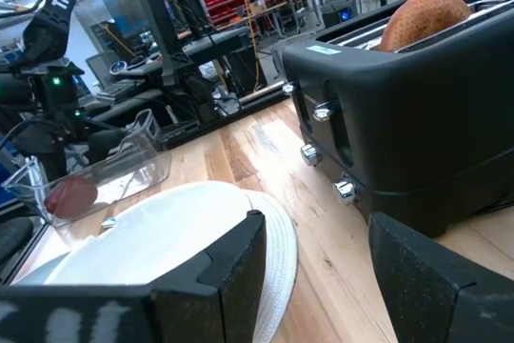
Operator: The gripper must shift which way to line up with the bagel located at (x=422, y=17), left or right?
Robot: right
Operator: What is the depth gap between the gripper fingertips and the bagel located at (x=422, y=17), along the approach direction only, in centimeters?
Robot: 21.9
